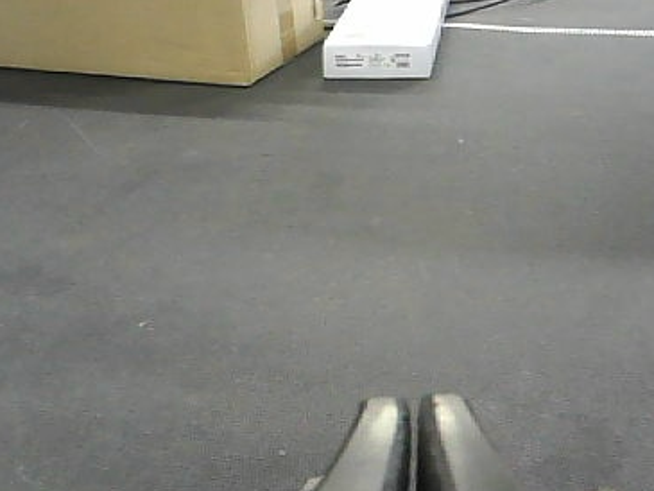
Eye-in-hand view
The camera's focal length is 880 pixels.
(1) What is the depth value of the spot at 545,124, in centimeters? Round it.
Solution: 97 cm
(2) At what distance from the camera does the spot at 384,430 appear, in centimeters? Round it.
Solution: 10 cm
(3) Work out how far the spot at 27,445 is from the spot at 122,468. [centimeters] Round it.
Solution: 7 cm
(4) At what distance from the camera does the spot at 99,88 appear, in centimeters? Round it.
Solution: 119 cm
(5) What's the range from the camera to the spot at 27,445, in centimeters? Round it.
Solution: 54 cm
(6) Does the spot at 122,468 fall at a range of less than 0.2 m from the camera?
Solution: no
